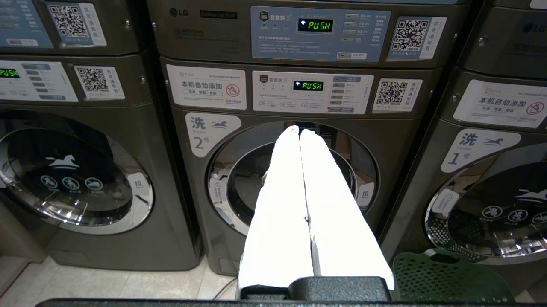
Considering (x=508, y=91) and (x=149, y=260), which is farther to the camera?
(x=149, y=260)

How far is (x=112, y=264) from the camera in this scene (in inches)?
48.38

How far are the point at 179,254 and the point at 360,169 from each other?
832mm

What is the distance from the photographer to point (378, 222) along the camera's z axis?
101.2 centimetres

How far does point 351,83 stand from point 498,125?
0.39 metres

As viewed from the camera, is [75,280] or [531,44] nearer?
[531,44]

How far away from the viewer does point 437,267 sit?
1.04m

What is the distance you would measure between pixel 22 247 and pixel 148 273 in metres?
0.54

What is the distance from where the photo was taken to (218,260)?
1185mm

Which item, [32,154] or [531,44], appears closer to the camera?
[531,44]

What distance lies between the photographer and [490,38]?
0.58 meters

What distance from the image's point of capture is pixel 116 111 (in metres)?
0.74

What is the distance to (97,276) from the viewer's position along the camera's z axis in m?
1.25

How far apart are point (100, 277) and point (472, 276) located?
1530 millimetres

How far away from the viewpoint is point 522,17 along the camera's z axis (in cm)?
53.7

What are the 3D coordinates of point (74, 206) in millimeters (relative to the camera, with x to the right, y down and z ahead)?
(-713, 178, 1000)

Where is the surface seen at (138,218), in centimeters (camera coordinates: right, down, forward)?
(-48.6, 22.3, 101.3)
